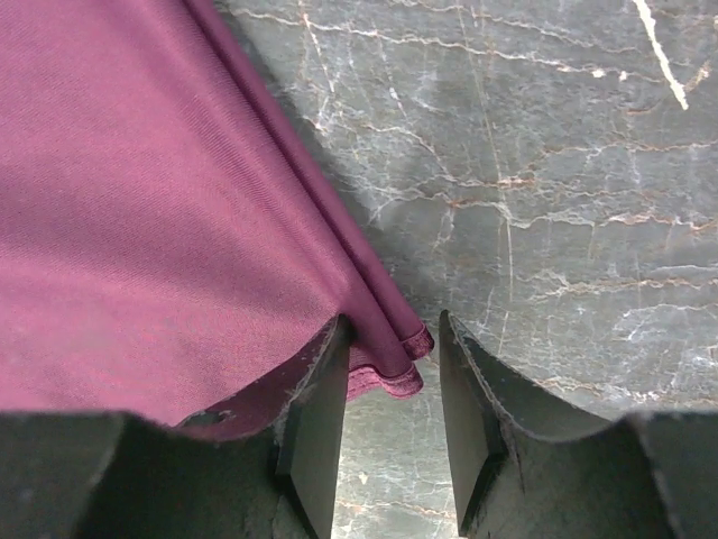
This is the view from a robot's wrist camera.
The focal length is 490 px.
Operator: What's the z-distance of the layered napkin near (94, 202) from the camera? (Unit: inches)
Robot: 5.6 inches.
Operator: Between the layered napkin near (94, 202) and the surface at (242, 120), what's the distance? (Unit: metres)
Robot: 0.050 metres.
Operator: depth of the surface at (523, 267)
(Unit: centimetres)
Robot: 14.6 centimetres.
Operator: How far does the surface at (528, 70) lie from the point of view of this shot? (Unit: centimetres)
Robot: 12.8 centimetres.
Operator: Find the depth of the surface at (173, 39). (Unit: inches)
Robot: 4.9 inches.
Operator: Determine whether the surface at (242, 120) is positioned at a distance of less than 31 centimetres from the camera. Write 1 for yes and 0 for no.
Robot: 1
